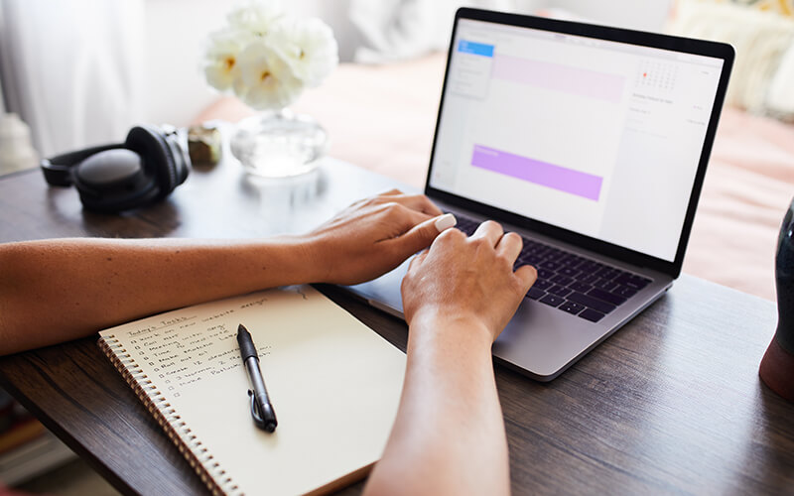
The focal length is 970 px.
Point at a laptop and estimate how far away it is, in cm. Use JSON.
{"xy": [574, 169], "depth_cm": 95.1}
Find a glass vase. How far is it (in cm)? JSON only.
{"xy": [279, 144], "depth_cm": 113.3}
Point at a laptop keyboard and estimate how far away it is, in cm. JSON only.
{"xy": [573, 279], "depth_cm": 90.5}
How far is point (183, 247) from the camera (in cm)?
84.6
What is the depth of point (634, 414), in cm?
75.4
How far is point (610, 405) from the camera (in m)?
0.76
